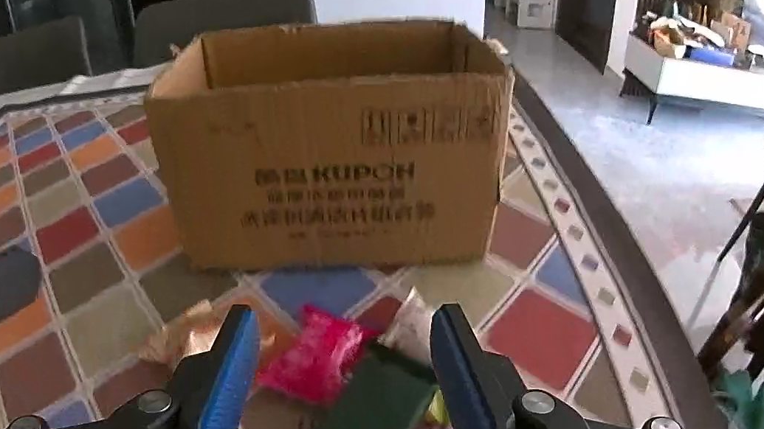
### What distance separates the gold packet at <186, 331> from the camera? Answer in a sentence.
That's 258 millimetres.

### I'm about to grab the open cardboard box at <338, 164>. How wide is it? Tell me briefly.
Roughly 226 millimetres.

### How far is the pink packet at <317, 352> to the gold packet at <186, 331>? Answer in a sentence.
My estimate is 81 millimetres.

